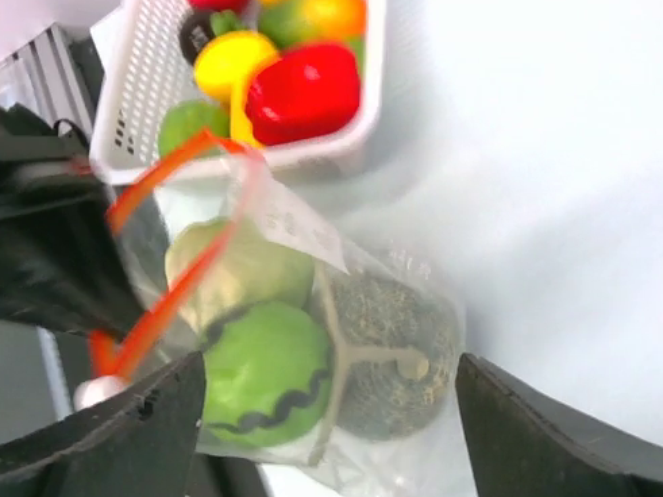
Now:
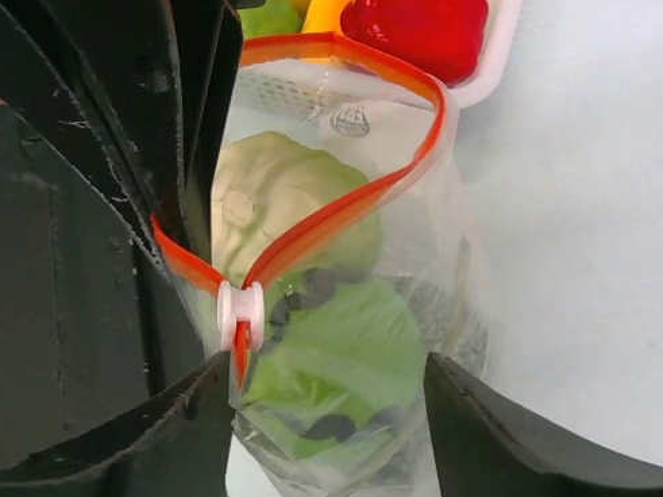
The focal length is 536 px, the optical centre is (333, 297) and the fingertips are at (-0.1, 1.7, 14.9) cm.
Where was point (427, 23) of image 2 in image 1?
[304, 92]
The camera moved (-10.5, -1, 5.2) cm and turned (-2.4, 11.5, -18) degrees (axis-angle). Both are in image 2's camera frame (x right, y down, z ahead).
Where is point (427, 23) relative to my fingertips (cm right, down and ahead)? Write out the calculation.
Same point in image 1: (304, 92)
Lens distortion: small
Corrected for the turn = (304, 92) rotated by (2.4, -11.5, 18) degrees = (266, 46)
Disparity in x = 266 - 427 = -161 px
Pixels from centre = 266 - 333 = -67 px
Depth = (focal length × move right - pixels from centre × move ahead) / disparity = (536 × (-10.5) - (-67) × 5.2) / (-161) = (-5628 - (-348.4)) / (-161) = -5279.6 / (-161) = 32.8 cm
Right of the camera = (x - centre x) × depth / focal length = (427 - 333) × 32.8 / 536 = 5.8 cm
Down from the camera = (y - centre y) × depth / focal length = (23 - 297) × 32.8 / 536 = -16.8 cm
From the fingertips = (right, down, depth) - fingertips = (5.8, -16.8, 32.8) - (-0.1, 1.7, 14.9) = (5.9, -18.5, 17.9) cm
Would closing now pinch that exact spot? no
